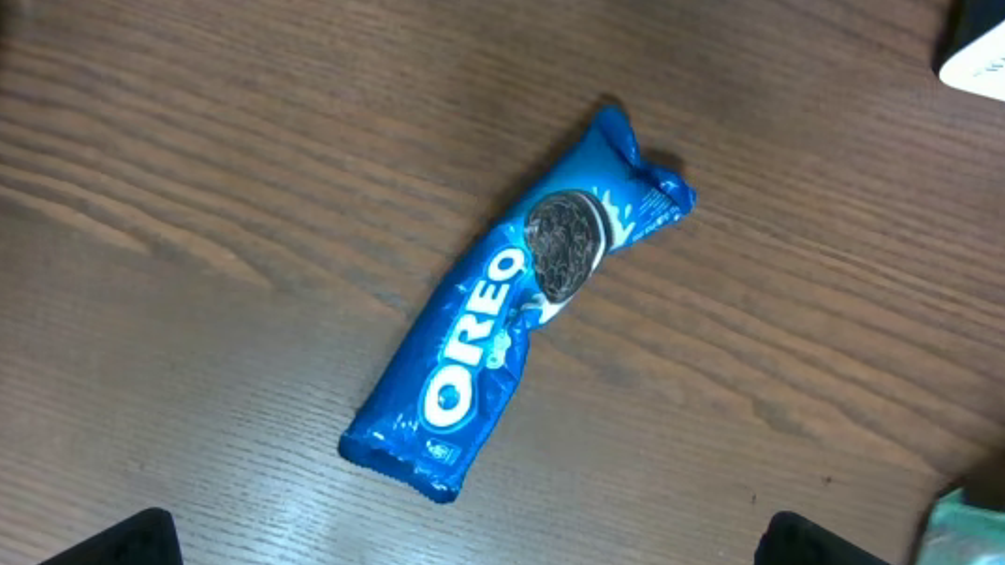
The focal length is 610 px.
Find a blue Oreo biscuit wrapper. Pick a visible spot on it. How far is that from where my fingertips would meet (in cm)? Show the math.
Where the fingertips would meet: pixel (459, 546), depth ≈ 9.5 cm
Blue Oreo biscuit wrapper: pixel (607, 197), depth ≈ 26.1 cm
Forward = object depth − fingertip depth = 26.1 − 9.5 = 16.6 cm
Right of the fingertips ≈ 6.2 cm
Down from the fingertips ≈ -9.1 cm
Total distance = √(forward² + right² + down²) = √(16.6² + 6.2² + (-9.1)²) = 19.9 cm
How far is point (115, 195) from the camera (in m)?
0.29
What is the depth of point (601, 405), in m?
0.30
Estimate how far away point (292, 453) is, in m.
0.30
